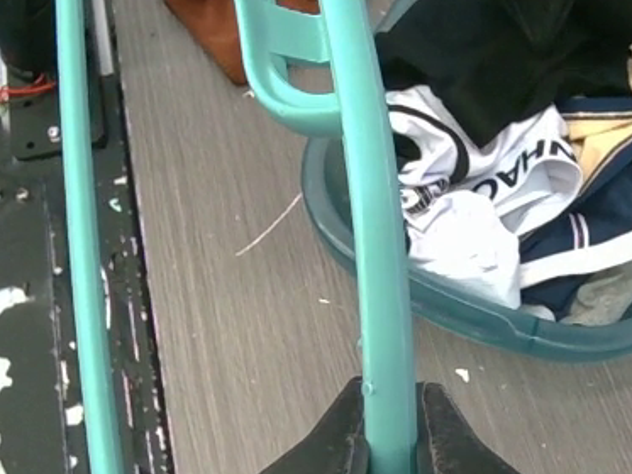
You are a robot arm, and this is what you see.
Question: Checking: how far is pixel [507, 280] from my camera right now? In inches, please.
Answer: 16

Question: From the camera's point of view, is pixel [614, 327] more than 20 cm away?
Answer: Yes

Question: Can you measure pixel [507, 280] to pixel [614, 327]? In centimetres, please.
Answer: 7

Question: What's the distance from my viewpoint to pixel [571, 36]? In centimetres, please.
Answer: 47

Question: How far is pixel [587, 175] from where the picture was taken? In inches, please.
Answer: 17

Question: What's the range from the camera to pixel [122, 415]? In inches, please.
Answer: 19

